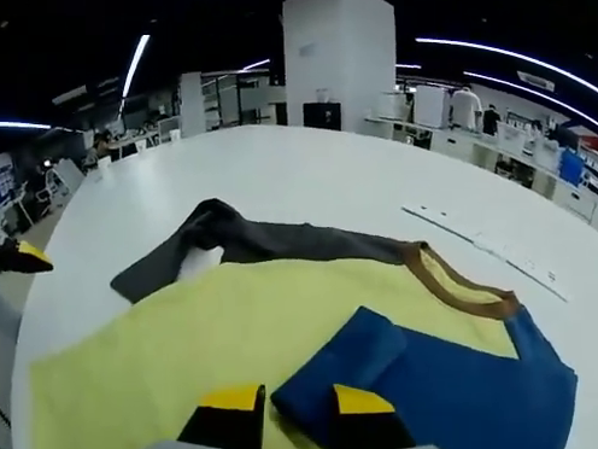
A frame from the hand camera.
distance from camera to point 473,321, in cm?
Answer:
16.1 cm
distance point 335,343 and point 291,312
Use cm.
Answer:
4.9 cm
Which one is more in the foreground, point 106,199 or point 256,108?
Answer:
point 106,199
